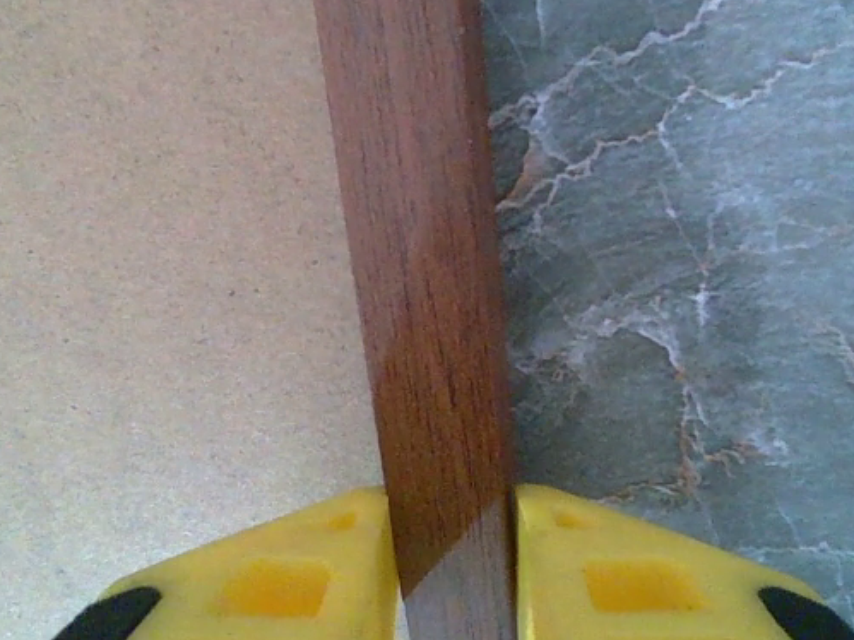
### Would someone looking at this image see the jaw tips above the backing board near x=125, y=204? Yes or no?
no

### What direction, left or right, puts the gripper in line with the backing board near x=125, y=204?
left

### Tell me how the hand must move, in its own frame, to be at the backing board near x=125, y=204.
4.8 cm to the left / 3.8 cm up / 2.1 cm forward

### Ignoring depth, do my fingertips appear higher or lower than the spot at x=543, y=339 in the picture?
lower

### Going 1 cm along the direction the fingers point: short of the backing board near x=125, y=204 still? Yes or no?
yes

